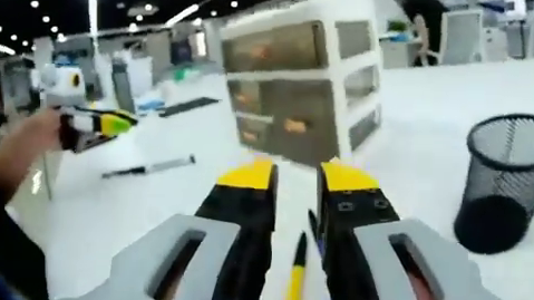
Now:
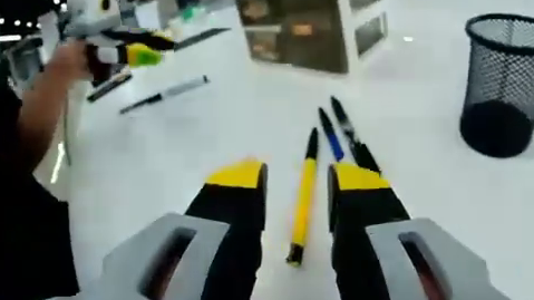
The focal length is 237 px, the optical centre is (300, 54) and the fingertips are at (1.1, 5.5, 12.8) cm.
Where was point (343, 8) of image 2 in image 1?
[339, 107]
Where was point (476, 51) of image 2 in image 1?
[477, 167]
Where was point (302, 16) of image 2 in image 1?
[296, 111]
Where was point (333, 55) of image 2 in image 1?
[326, 152]
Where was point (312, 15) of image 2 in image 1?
[307, 111]
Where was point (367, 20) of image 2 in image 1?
[362, 116]
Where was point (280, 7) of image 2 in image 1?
[273, 98]
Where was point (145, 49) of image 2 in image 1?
[120, 121]
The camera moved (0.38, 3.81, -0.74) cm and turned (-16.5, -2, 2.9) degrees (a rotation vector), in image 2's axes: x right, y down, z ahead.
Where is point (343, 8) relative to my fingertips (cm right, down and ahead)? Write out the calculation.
Match in image 1: (339, 107)
Lens distortion: too large to triangulate
Depth by eye ≈ 29.3 cm
Right of the camera ≈ 5.5 cm
Down from the camera ≈ -5.8 cm
Offset = (right, down, depth) - fingertips = (5.5, -5.8, 29.3) - (1.1, 5.5, 12.8) = (4.4, -11.3, 16.5) cm
Between the fingers? no
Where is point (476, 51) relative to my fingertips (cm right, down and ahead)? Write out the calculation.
Match in image 1: (477, 167)
Lens distortion: too large to triangulate
Depth by eye ≈ 13.9 cm
Right of the camera ≈ 12.9 cm
Down from the camera ≈ -0.2 cm
Offset = (right, down, depth) - fingertips = (12.9, -0.2, 13.9) - (1.1, 5.5, 12.8) = (11.8, -5.7, 1.1) cm
Between the fingers? no
